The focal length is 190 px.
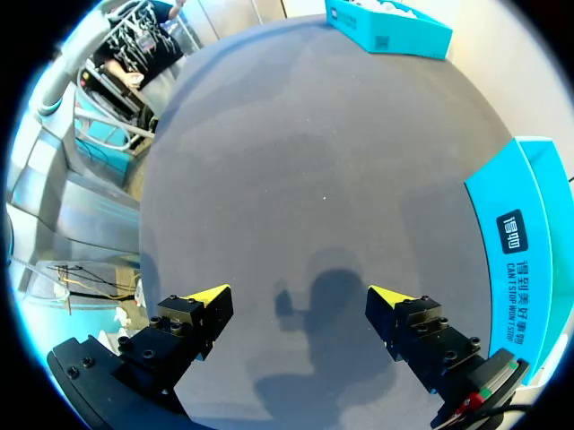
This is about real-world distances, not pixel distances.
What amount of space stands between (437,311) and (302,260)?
190mm

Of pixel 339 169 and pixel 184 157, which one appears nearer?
pixel 339 169

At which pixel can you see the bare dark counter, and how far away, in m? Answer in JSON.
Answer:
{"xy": [296, 160], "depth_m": 0.277}

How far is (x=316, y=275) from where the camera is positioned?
0.234 meters

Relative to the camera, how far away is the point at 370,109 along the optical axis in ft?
0.917

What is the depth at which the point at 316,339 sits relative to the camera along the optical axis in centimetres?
21.4

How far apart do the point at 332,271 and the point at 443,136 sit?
0.311 metres

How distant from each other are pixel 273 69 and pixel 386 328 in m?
0.525

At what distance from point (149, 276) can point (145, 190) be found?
0.669 ft

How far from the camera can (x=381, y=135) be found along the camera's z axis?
0.867 ft

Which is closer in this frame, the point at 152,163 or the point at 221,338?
the point at 221,338

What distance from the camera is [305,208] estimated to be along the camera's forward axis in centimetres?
25.8

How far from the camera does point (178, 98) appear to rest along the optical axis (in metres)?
0.416

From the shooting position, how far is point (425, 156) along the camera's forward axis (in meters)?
0.244

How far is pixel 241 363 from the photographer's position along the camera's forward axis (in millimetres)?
218

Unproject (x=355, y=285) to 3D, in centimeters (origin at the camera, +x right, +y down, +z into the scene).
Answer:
(7.1, 8.3, 22.3)

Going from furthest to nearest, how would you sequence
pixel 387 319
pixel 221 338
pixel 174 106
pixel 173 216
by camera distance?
1. pixel 174 106
2. pixel 173 216
3. pixel 221 338
4. pixel 387 319

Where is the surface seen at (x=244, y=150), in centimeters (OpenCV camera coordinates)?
(-9.5, -12.0, 30.0)
